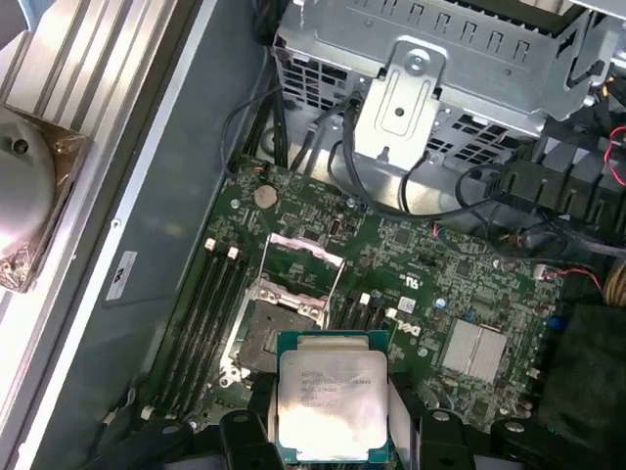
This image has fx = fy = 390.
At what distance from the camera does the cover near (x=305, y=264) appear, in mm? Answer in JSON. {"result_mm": 334}
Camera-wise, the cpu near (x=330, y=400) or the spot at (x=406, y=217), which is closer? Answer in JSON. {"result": "cpu near (x=330, y=400)"}
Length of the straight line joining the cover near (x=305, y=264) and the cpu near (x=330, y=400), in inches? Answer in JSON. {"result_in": 7}
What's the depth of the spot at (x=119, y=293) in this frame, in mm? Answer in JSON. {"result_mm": 232}
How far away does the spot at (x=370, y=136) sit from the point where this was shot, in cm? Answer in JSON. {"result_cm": 26}
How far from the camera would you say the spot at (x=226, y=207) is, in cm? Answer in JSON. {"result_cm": 34}
